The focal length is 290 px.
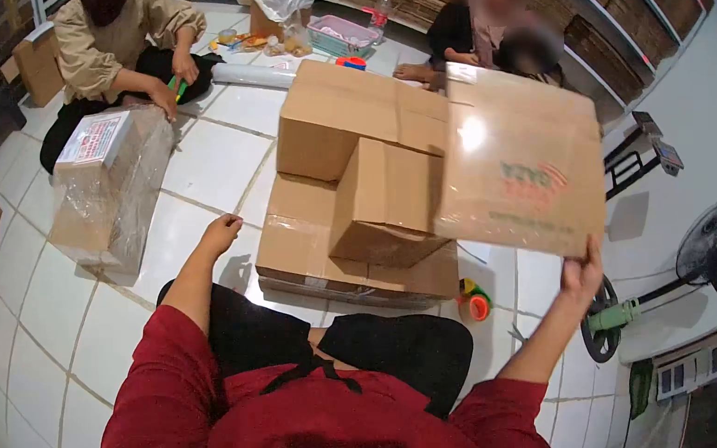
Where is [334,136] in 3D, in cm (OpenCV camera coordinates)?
(-4.4, -16.5, 51.9)

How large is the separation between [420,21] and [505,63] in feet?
1.551

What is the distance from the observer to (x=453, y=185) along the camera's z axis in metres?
0.372

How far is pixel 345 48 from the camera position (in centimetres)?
112.4

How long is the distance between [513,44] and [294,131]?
128.4 centimetres

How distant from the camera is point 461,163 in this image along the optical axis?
1.226 ft

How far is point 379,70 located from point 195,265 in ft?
3.872

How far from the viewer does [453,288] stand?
631mm

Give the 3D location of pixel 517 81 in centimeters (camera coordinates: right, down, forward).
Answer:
(26.3, -23.6, 37.5)

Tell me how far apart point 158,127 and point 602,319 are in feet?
5.810

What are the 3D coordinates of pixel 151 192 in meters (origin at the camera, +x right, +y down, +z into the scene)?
(-0.542, -0.087, 0.605)

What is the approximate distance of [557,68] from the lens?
122.0 centimetres

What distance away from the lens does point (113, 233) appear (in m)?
0.437

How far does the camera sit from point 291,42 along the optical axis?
108.0 cm

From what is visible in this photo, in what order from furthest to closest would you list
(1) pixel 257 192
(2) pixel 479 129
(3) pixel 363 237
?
1. (1) pixel 257 192
2. (3) pixel 363 237
3. (2) pixel 479 129

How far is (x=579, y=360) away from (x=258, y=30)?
1940 mm

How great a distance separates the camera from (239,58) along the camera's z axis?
3.281 ft

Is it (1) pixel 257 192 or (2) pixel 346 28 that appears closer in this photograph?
(1) pixel 257 192

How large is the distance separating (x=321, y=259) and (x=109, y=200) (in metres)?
0.472

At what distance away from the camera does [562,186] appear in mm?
339

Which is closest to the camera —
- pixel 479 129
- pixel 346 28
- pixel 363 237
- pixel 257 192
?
pixel 479 129
